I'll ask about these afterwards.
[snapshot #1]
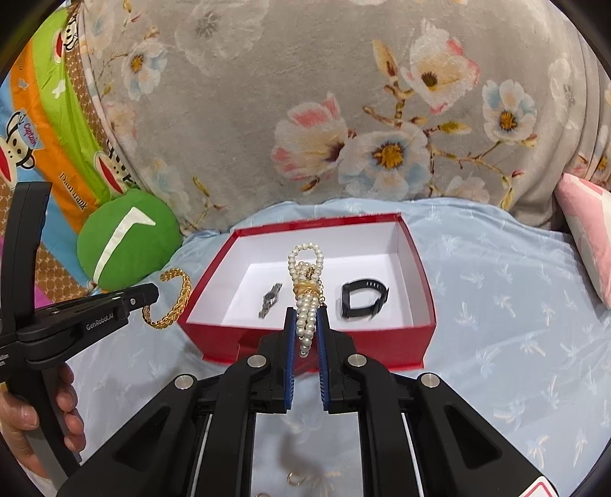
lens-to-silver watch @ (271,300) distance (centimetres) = 40.3
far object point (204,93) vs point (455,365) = point (204,93)
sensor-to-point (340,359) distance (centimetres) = 7.8
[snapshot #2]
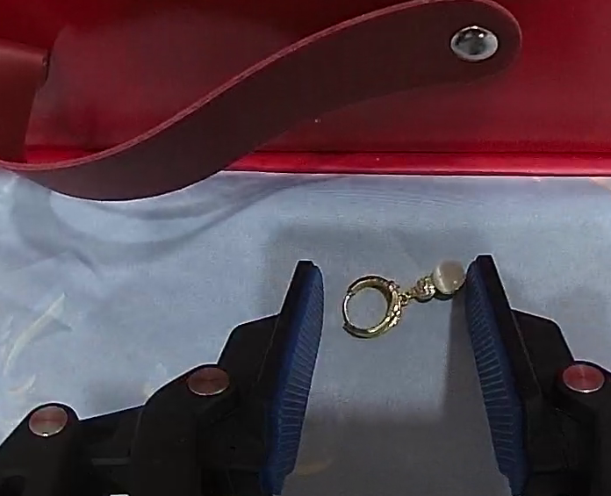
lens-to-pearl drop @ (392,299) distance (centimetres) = 13.0
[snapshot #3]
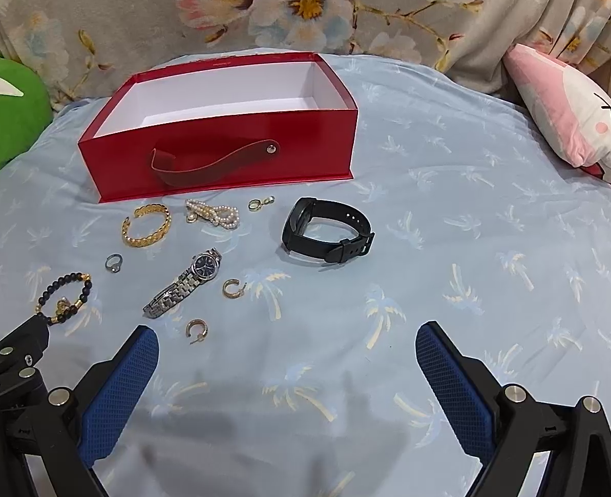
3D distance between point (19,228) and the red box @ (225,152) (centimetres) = 32.2
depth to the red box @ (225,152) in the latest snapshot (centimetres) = 33.1
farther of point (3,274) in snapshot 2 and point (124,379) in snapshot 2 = point (3,274) in snapshot 2
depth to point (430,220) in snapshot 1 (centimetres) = 45.9
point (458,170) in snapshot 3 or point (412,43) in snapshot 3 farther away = point (412,43) in snapshot 3
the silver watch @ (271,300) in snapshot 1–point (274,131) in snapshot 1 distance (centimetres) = 34.2
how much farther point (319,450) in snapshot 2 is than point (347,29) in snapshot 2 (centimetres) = 2.5
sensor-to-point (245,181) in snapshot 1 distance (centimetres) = 55.5
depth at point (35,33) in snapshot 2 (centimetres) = 12.3
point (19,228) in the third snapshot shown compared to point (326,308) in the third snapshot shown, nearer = point (326,308) in the third snapshot shown
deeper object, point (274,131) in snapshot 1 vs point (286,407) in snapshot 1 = point (274,131) in snapshot 1
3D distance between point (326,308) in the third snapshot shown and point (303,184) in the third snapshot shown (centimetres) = 16.8
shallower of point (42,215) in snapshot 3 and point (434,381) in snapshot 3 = point (434,381) in snapshot 3
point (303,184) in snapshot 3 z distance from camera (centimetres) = 37.1
